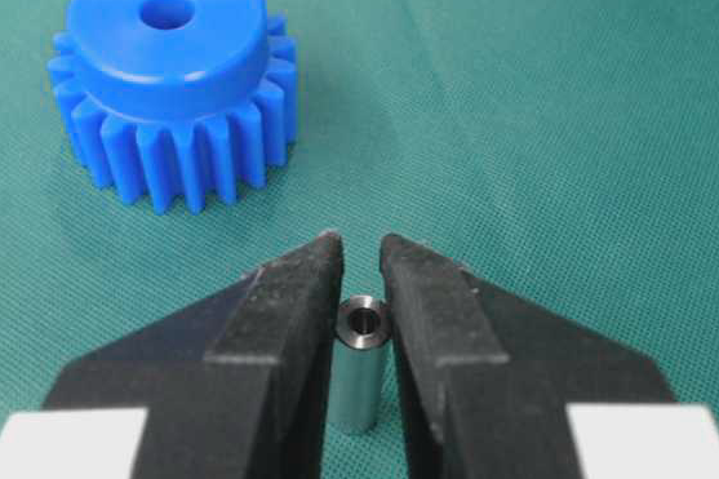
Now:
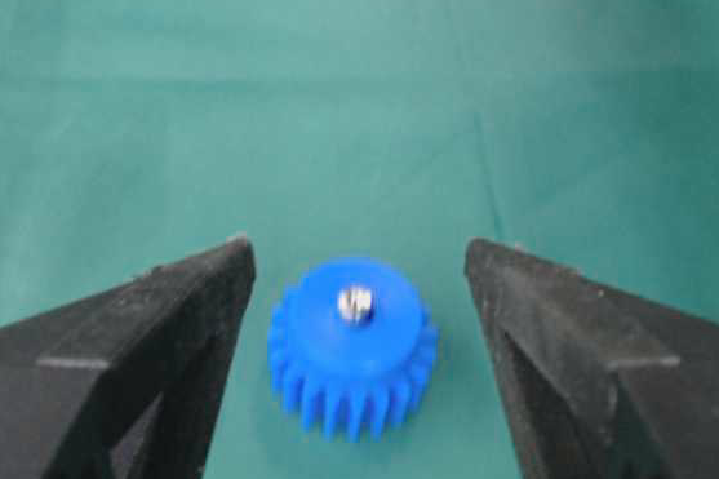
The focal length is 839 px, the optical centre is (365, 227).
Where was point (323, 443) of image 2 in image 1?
[155, 216]
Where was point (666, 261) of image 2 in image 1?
out of view
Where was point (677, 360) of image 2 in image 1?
on the gripper
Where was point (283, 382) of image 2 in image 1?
[77, 127]
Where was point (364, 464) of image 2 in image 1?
[215, 234]
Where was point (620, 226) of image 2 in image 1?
out of view
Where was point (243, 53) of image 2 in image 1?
out of view
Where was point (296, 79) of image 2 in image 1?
out of view
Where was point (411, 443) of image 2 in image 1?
[279, 202]
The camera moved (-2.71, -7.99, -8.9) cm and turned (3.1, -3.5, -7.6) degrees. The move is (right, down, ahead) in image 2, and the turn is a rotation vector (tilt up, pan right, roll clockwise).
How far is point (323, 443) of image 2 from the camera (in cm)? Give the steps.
In image 1: (155, 216)
Lens distortion: small
With the camera's turn undone = (155, 216) rotated by (-3.1, 3.5, 7.6) degrees = (209, 237)
Shift in y = 237 - 443 = -206 px
Pixels from centre = 237 - 227 = 10 px
Depth = (focal length * move down - pixels from centre * move ahead) / shift = (839 * (-7.99) - 10 * (-8.9)) / (-206) = (-6703.61 - (-89)) / (-206) = -6614.61 / (-206) = 32.1 cm
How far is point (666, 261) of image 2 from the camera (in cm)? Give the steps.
In image 1: out of view, so can't triangulate
Depth ~ 39.0 cm
